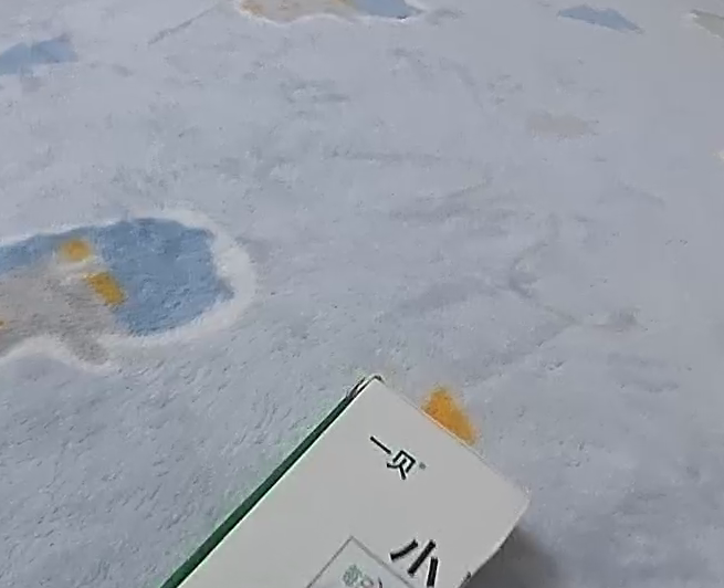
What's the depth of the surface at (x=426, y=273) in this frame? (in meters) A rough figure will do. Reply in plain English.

The range from the camera to the surface at (x=426, y=273) is 0.18 meters.

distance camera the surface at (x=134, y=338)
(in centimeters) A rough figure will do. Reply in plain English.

Relative to the camera, the surface at (x=134, y=338) sits at a depth of 16 centimeters.

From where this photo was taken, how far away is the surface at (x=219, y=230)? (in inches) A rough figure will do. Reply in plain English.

The range from the camera to the surface at (x=219, y=230) is 7 inches.

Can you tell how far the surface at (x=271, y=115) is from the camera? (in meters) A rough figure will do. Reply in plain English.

Along the camera's viewing axis, the surface at (x=271, y=115) is 0.23 meters out.

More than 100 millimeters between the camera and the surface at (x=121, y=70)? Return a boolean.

true

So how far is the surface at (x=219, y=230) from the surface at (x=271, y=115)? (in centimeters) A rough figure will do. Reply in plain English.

The segment joining the surface at (x=219, y=230) and the surface at (x=271, y=115) has a length of 6 centimeters.

